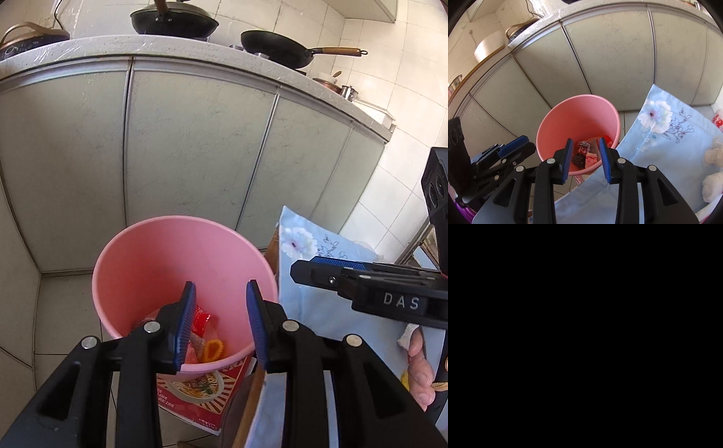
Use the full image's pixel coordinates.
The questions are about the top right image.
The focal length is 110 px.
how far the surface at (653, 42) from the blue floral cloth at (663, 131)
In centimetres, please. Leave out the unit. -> 42.1
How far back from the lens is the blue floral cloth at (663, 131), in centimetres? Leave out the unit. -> 17.4
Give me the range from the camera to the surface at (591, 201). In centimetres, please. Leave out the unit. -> 13.9
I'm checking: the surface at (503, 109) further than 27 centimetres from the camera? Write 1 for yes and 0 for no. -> 1
